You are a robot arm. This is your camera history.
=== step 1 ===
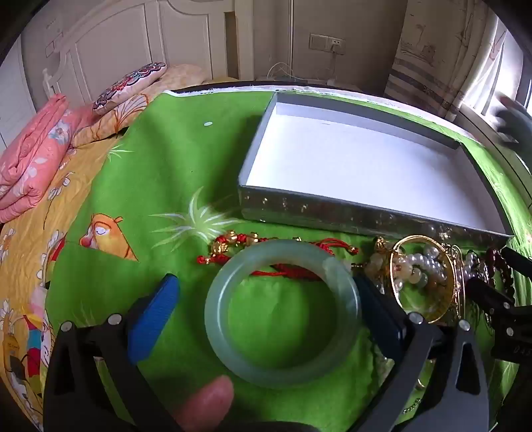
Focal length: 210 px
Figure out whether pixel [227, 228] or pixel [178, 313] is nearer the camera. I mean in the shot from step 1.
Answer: Pixel [178, 313].
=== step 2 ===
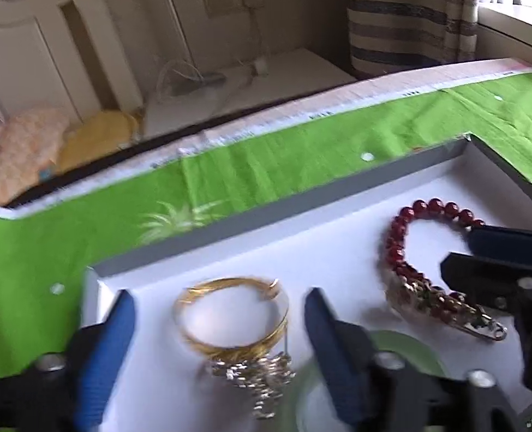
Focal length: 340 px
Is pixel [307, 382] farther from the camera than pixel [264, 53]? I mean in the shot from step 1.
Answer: No.
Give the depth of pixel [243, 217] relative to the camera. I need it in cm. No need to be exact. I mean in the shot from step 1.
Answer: About 14 centimeters.
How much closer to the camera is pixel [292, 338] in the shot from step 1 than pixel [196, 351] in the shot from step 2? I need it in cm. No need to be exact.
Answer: 7 centimeters.
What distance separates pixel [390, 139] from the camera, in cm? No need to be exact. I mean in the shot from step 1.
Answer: About 21 centimeters.
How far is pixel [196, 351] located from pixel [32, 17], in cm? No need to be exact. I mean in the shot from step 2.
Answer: About 98 centimeters.
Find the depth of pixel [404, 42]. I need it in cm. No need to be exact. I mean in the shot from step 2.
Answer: About 66 centimeters.
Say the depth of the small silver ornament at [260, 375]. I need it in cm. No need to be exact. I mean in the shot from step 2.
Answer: About 15 centimeters.
